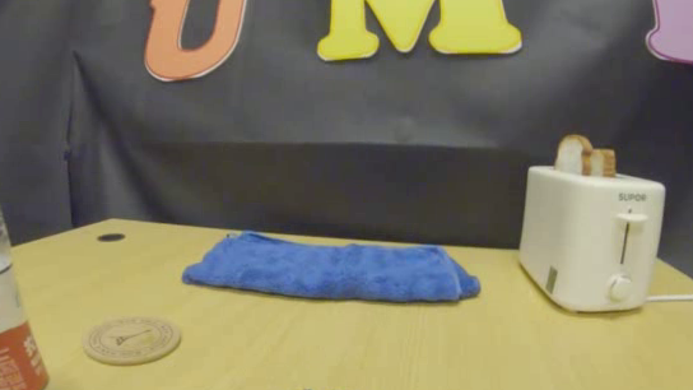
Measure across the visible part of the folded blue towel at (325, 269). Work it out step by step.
True size ≈ 35.2 cm
Edge pixels: (200, 260), (478, 280)
Size in pixels = √((478 - 200)² + (280 - 260)²) = 279 px
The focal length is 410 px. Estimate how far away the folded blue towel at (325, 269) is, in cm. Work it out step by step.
Distance = focal length · true size / size in pixels = 410 · 35.2 / 279 = 51.7 cm
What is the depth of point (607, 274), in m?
0.35
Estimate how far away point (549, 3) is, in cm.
47.7
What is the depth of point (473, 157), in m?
0.58
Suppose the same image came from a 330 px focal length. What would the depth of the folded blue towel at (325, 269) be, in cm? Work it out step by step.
Distance = focal length · true size / size in pixels = 330 · 35.2 / 279 = 41.6 cm
